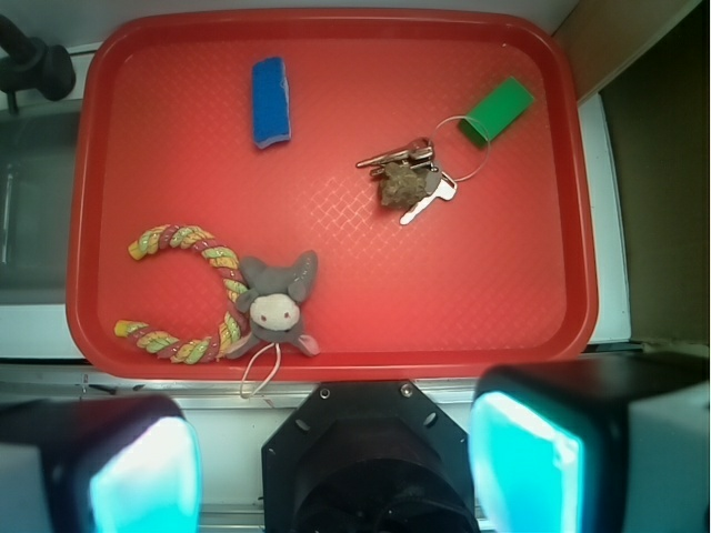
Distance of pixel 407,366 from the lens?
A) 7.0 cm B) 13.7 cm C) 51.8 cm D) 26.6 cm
D
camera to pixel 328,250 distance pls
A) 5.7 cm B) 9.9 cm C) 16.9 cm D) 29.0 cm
D
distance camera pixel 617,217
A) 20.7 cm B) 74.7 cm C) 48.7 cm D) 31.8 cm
D
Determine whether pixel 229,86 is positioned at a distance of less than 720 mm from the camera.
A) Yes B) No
A
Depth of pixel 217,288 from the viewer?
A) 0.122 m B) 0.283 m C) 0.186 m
B
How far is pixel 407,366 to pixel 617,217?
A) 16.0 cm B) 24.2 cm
B
